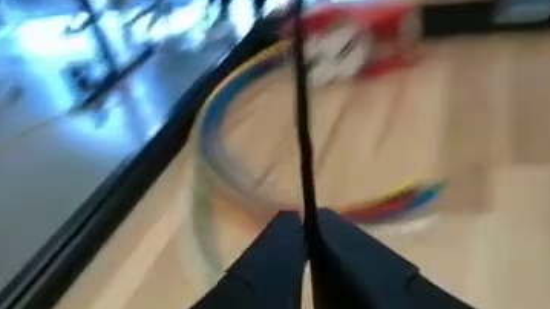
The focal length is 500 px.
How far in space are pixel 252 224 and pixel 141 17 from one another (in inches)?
129.45

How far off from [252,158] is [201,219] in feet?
0.271

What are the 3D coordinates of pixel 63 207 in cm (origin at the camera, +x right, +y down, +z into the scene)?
(-85.3, 21.3, 194.6)

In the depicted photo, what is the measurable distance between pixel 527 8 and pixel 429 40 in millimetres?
99

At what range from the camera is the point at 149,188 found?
43.4cm

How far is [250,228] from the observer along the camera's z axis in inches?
14.33

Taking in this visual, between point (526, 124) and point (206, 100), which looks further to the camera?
point (206, 100)

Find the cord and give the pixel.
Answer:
[310,219]

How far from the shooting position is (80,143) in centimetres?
239.6

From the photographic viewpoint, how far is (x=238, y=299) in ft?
0.212

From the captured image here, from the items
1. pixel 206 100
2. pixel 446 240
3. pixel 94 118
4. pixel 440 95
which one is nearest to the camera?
pixel 446 240

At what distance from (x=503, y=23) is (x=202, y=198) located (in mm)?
363

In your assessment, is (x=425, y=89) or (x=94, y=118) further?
(x=94, y=118)

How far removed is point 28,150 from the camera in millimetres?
2431

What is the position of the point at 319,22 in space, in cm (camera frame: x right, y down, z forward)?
(4.6, -14.0, 52.6)

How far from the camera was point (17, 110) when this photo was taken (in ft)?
9.554

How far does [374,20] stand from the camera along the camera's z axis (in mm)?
504

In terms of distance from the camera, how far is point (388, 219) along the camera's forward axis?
0.338 meters
